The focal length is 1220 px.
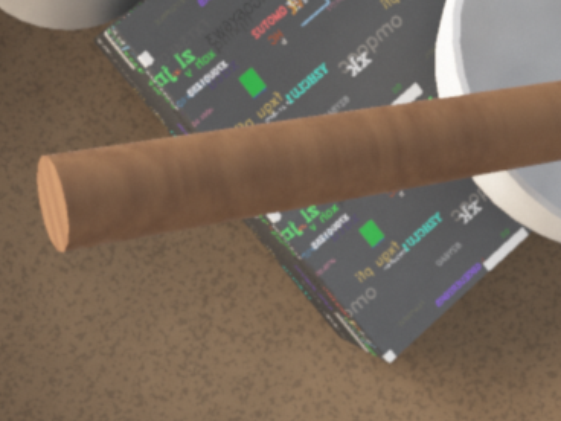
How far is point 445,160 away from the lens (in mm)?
349

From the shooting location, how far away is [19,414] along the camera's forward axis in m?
0.515

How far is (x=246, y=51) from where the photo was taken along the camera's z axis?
0.443 m

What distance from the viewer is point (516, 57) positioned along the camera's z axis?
1.529 feet
